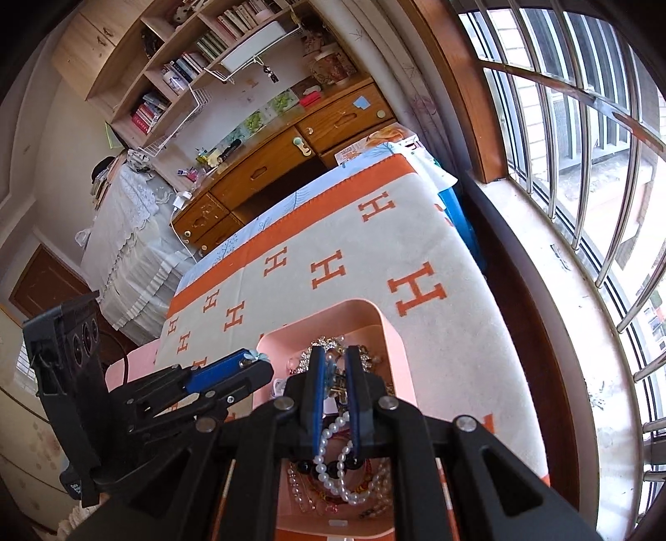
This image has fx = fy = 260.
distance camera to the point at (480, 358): 16.0 centimeters
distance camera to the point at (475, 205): 87.3 centimeters
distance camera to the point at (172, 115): 92.8 centimeters
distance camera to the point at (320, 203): 41.2 centimeters
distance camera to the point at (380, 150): 41.6 centimeters
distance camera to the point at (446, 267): 21.8 centimeters
